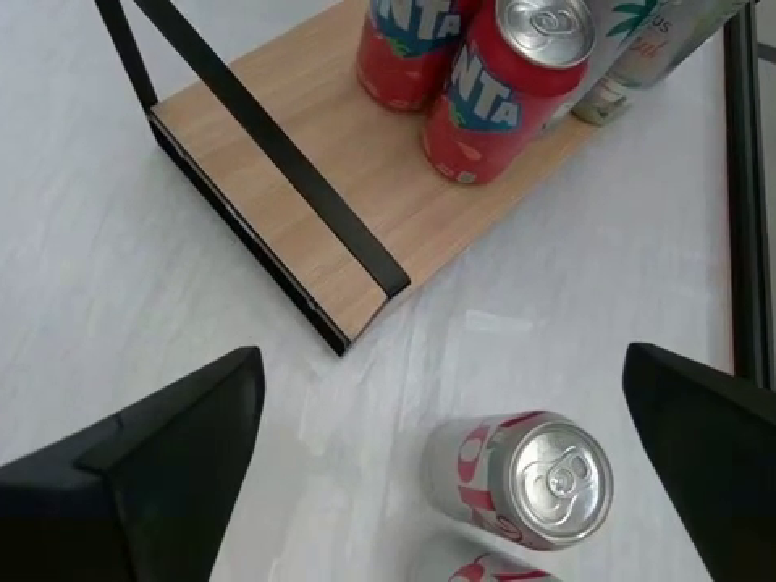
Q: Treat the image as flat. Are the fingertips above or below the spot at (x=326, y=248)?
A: Below.
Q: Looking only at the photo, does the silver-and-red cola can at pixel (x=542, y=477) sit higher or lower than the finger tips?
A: Lower.
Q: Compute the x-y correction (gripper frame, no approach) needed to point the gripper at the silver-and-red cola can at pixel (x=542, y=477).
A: 6 centimetres right, 11 centimetres down.
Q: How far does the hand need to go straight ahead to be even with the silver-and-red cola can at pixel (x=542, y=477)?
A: 10 centimetres.
